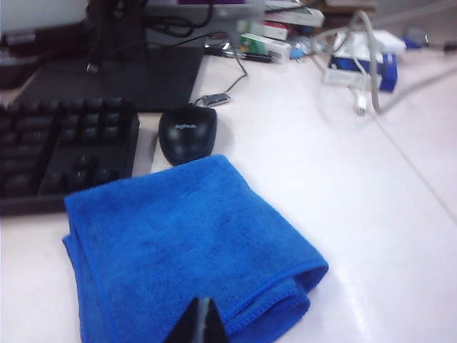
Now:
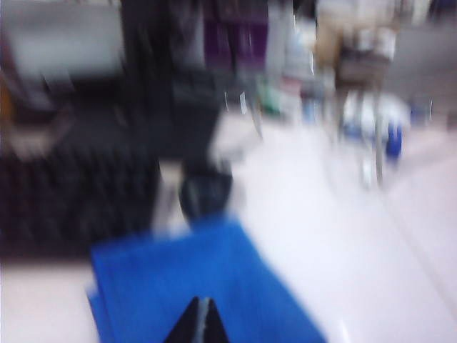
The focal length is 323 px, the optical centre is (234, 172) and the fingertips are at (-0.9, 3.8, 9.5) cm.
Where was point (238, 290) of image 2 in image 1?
[227, 221]
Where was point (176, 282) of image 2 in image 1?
[160, 221]
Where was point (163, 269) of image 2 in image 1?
[145, 210]
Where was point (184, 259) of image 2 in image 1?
[166, 195]
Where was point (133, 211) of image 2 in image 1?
[109, 160]
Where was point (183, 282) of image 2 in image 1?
[167, 220]
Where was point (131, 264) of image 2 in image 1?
[107, 206]
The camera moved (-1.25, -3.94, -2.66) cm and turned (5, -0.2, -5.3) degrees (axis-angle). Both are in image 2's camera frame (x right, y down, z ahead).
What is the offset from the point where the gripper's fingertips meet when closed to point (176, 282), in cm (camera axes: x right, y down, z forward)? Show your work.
In image 1: (160, 221)
Lens distortion: small
With the camera's turn undone = (160, 221) rotated by (-5, 0.2, 5.3) degrees = (154, 243)
Shift in y = 243 - 282 = -39 px
Pixels from centre = 243 - 172 = 71 px
Depth = (focal length * move down - pixels from centre * move ahead) / shift = (323 * (-3.94) - 71 * (-2.66)) / (-39) = (-1272.62 - (-188.86)) / (-39) = -1083.76 / (-39) = 27.8 cm
Right of the camera = (x - centre x) * depth / focal length = (176 - 234) * 27.8 / 323 = -5.0 cm
Down from the camera = (y - centre y) * depth / focal length = (282 - 172) * 27.8 / 323 = 9.5 cm
Offset = (right, down, depth) - fingertips = (-5.0, 9.5, 27.8) - (-0.9, 3.8, 9.5) = (-4.1, 5.7, 18.3) cm
Would the fingertips close on that exact spot? no
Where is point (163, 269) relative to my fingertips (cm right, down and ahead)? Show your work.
In image 1: (145, 210)
Lens distortion: small
With the camera's turn undone = (145, 210) rotated by (-5, 0.2, 5.3) degrees = (141, 230)
Shift in y = 230 - 269 = -39 px
Pixels from centre = 230 - 172 = 58 px
Depth = (focal length * move down - pixels from centre * move ahead) / shift = (323 * (-3.94) - 58 * (-2.66)) / (-39) = (-1272.62 - (-154.28)) / (-39) = -1118.34 / (-39) = 28.7 cm
Right of the camera = (x - centre x) * depth / focal length = (163 - 234) * 28.7 / 323 = -6.3 cm
Down from the camera = (y - centre y) * depth / focal length = (269 - 172) * 28.7 / 323 = 8.6 cm
Offset = (right, down, depth) - fingertips = (-6.3, 8.6, 28.7) - (-0.9, 3.8, 9.5) = (-5.4, 4.8, 19.2) cm
Would the fingertips close on that exact spot? no
